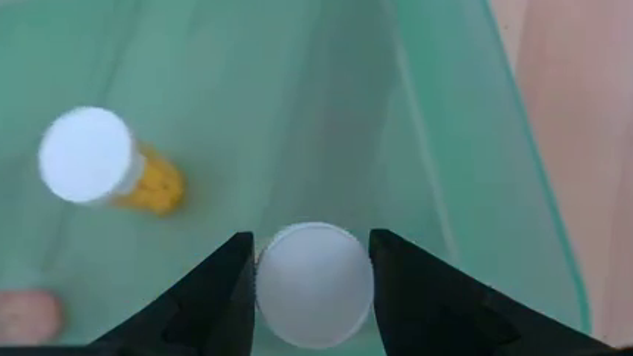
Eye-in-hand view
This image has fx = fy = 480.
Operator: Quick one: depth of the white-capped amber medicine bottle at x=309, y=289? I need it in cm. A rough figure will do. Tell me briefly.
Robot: Depth: 10 centimeters.
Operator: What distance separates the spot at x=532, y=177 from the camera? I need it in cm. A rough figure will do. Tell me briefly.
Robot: It's roughly 18 centimeters from the lens.
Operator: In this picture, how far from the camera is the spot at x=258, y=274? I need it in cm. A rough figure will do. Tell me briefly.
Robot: I'd estimate 10 centimeters.
